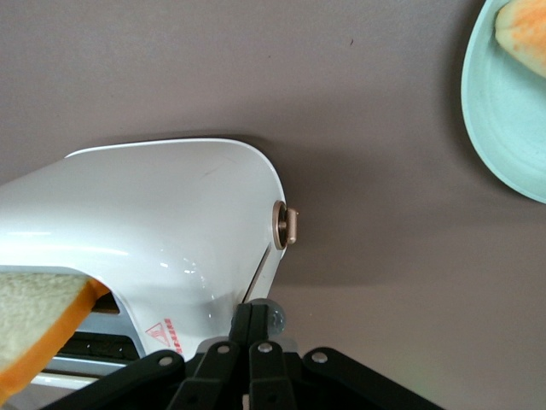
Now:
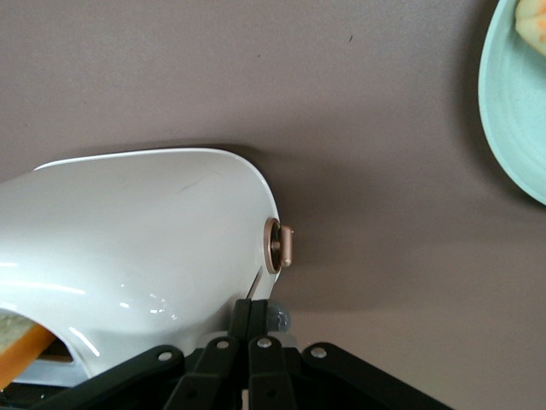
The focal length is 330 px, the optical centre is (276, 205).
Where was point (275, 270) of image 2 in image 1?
[282, 246]
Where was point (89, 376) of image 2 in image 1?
[133, 326]
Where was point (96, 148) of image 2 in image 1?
[122, 137]
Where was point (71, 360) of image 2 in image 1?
[118, 312]
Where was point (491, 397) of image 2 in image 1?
[472, 363]
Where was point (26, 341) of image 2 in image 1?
[81, 298]
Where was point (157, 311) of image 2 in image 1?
[189, 272]
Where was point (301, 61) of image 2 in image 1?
[307, 61]
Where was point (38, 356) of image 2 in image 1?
[91, 310]
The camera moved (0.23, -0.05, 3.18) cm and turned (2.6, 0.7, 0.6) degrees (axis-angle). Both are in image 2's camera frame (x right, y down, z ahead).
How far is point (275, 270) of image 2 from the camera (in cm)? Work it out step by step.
Same point in image 1: (282, 246)
Lens distortion: small
Without the rotation = (282, 246) rotated by (-2.6, -0.7, -0.6) degrees = (279, 261)
Disparity in y = 261 - 270 = -9 px, too small to triangulate
Depth by eye ≈ 22.7 cm
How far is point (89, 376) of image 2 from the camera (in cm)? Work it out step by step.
Same point in image 1: (133, 326)
Lens distortion: small
Without the rotation = (133, 326) rotated by (-2.6, -0.7, -0.6) degrees = (127, 346)
Disparity in x = 127 - 89 = 38 px
Pixels from centre = 127 - 276 = -149 px
Depth = (focal length * move right - pixels from centre * move ahead) / disparity = (330 * 0.23 - (-149) * 3.18) / 38 = (75.9 - (-473.82)) / 38 = 549.72 / 38 = 14.5 cm
